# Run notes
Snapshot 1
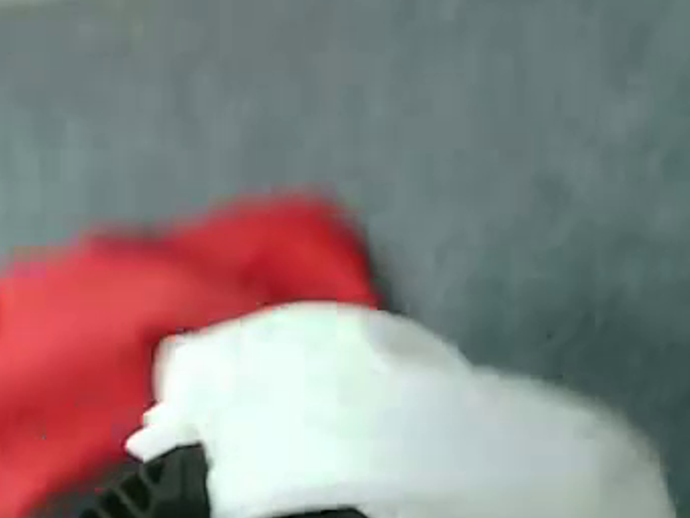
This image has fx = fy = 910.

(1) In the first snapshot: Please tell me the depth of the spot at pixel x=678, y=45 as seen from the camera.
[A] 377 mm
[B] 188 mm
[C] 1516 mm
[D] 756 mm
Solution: A
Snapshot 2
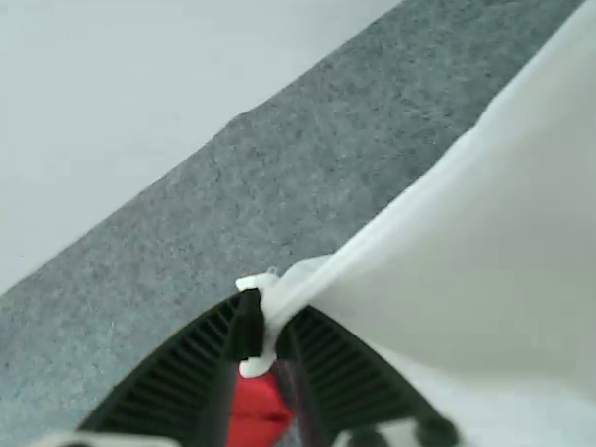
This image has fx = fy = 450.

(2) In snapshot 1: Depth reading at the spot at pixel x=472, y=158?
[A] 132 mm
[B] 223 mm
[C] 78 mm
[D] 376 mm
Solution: D
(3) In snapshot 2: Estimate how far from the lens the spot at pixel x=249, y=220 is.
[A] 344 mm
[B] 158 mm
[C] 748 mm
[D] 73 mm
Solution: A
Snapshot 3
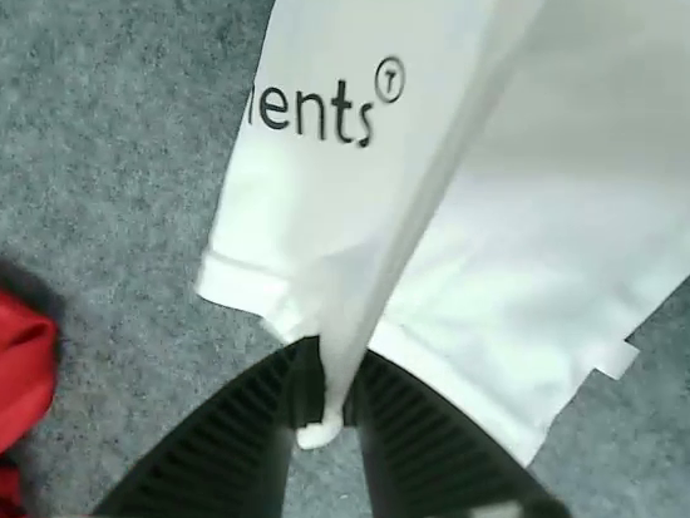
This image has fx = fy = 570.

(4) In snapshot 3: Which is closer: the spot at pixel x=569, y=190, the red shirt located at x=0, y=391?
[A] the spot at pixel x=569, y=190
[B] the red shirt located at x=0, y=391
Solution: A
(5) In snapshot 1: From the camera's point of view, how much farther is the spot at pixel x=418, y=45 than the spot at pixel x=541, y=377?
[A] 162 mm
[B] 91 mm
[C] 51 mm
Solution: B
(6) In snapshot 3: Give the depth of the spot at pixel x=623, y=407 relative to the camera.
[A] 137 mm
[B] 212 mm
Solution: B
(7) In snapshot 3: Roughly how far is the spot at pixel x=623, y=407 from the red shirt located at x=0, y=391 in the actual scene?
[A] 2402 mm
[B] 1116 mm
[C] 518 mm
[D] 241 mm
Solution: D
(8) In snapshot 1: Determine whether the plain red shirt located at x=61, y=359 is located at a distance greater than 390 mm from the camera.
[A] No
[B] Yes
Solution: A
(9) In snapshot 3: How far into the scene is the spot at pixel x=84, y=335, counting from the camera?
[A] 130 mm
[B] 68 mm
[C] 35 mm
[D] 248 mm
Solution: D
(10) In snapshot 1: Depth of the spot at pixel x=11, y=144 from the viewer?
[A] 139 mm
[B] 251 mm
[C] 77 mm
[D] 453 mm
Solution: D
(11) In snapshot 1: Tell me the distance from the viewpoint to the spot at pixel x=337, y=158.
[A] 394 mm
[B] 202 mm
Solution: A
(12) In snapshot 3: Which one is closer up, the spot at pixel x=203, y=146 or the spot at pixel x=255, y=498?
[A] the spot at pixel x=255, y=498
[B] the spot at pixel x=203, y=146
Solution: A
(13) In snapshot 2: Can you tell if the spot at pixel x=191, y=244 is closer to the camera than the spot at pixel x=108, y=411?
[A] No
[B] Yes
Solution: A
